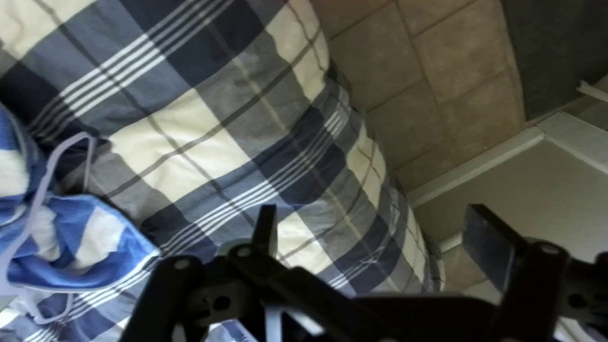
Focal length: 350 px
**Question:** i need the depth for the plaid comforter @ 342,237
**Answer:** approximately 71 centimetres

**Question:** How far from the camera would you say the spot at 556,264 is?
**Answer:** approximately 11 centimetres

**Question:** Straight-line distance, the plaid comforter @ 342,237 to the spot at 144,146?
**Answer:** approximately 40 centimetres

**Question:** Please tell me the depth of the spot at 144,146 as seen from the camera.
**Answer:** approximately 52 centimetres

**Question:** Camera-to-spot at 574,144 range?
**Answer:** approximately 127 centimetres

